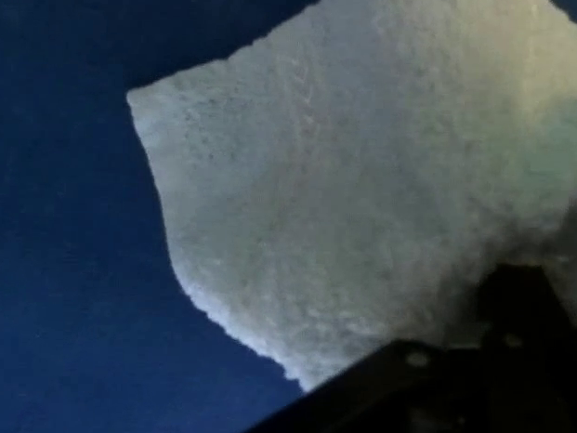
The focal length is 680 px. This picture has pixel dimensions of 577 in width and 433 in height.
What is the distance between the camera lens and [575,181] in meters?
0.142

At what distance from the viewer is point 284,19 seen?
213 mm

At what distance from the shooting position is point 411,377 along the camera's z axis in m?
0.112

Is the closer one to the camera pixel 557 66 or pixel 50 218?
pixel 557 66

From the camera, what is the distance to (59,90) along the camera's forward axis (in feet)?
0.738

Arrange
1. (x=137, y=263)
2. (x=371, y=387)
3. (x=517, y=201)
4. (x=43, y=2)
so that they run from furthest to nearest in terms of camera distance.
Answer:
(x=137, y=263) > (x=43, y=2) > (x=517, y=201) > (x=371, y=387)

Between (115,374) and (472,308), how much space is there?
14.5 cm

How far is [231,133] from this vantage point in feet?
0.670

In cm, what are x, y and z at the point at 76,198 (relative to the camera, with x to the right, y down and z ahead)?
(-6.7, -0.6, 23.4)

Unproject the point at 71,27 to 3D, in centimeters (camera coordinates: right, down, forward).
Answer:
(-6.4, -5.7, 21.9)

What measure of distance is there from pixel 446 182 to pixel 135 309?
13.2cm

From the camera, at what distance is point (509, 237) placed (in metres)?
0.150

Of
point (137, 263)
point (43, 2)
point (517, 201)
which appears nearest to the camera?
point (517, 201)

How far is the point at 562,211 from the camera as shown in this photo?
144 millimetres

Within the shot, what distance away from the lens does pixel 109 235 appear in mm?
237

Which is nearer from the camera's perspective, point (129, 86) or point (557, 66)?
point (557, 66)

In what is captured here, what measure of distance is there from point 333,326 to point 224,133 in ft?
0.241

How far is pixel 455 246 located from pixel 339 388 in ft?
0.181

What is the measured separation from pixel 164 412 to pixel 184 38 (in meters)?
0.131

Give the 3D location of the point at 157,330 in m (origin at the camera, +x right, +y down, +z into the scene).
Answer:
(-0.044, 0.040, 0.246)

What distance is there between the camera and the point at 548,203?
14.5 cm

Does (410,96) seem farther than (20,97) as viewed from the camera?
No

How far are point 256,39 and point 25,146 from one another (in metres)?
0.081
